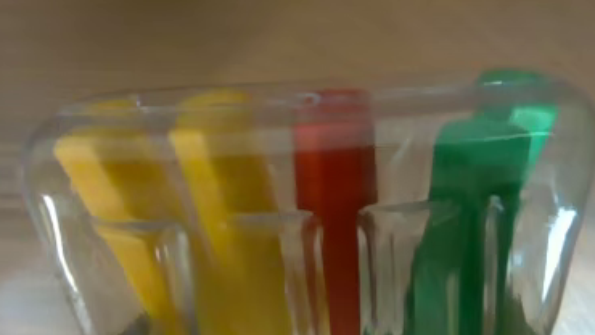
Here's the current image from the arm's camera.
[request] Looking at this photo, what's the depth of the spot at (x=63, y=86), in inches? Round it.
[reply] ~10 inches.
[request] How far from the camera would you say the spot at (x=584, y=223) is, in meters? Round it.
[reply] ~0.23 meters.
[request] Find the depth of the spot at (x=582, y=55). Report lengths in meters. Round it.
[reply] ~0.21 meters.
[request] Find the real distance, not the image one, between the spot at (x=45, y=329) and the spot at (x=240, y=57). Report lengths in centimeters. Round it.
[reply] ~18 centimeters.
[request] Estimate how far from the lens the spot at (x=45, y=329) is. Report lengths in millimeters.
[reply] ~283 millimeters.
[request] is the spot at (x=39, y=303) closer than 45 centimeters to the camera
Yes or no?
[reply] Yes.
